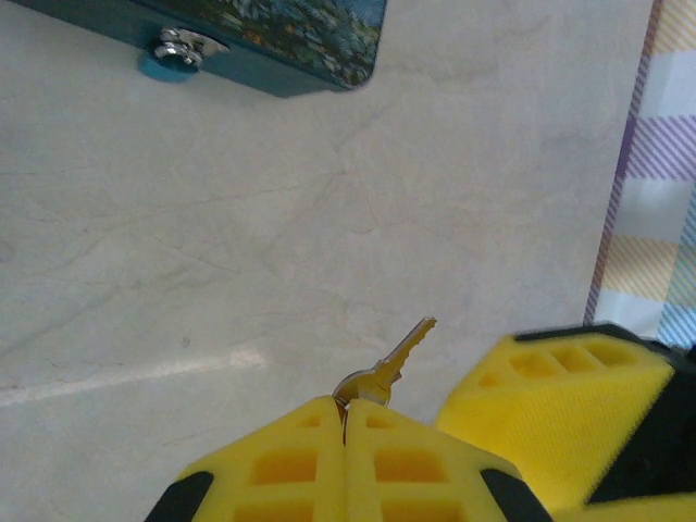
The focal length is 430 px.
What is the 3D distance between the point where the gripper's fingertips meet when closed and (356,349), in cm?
27.5

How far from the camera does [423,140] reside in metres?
0.360

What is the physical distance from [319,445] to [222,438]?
0.265 metres

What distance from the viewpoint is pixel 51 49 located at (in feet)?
0.660

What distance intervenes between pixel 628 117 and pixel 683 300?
282 millimetres

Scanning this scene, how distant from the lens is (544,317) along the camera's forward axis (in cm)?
56.0

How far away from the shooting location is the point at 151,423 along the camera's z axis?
27.0cm

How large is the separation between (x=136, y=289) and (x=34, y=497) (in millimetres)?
128

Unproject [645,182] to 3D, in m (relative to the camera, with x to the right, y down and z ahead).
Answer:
(0.454, -0.120, 0.632)

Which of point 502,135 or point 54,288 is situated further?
point 502,135

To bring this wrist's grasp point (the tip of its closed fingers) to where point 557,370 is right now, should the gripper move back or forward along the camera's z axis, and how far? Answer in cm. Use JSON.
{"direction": "forward", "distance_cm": 2.0}

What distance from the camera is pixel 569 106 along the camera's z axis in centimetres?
48.7

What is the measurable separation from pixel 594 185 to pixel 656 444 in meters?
0.538

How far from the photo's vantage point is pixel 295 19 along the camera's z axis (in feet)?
0.629

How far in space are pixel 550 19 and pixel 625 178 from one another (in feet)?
1.106

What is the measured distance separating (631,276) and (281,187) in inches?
24.05

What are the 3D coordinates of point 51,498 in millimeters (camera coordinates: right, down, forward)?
(-167, 136, 243)

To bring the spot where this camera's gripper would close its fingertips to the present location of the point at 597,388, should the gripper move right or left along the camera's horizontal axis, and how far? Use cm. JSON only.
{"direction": "right", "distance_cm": 6.4}

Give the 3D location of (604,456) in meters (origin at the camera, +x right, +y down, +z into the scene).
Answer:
(0.072, 0.053, 0.116)

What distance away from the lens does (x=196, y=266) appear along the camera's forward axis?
0.873 ft

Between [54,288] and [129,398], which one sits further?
[129,398]

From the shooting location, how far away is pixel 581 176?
539mm

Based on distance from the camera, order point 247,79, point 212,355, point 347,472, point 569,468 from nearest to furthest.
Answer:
point 347,472 < point 569,468 < point 247,79 < point 212,355

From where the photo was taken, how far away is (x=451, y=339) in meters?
0.446

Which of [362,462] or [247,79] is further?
[247,79]

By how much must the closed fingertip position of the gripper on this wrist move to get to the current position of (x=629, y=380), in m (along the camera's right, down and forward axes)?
(0.072, -0.005, 0.015)

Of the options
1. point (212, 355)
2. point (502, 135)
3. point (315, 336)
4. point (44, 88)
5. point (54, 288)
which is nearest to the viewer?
point (44, 88)
